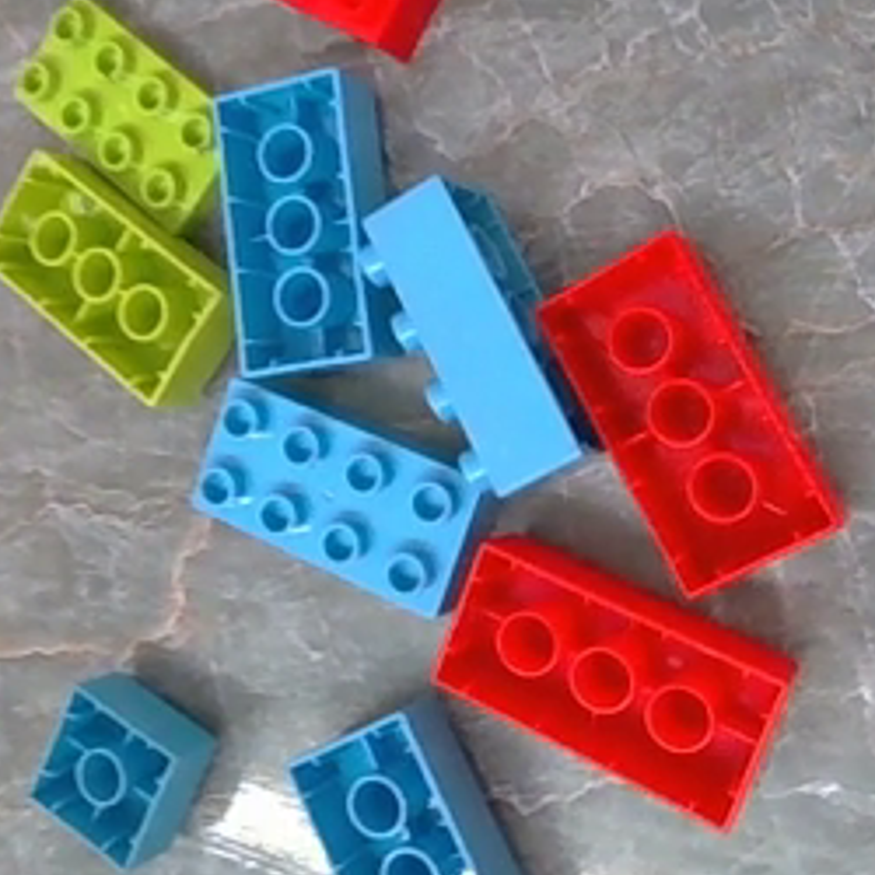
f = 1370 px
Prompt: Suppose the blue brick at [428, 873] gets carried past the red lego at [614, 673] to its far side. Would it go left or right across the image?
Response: right

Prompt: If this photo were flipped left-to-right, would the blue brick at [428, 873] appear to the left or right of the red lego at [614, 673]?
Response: right

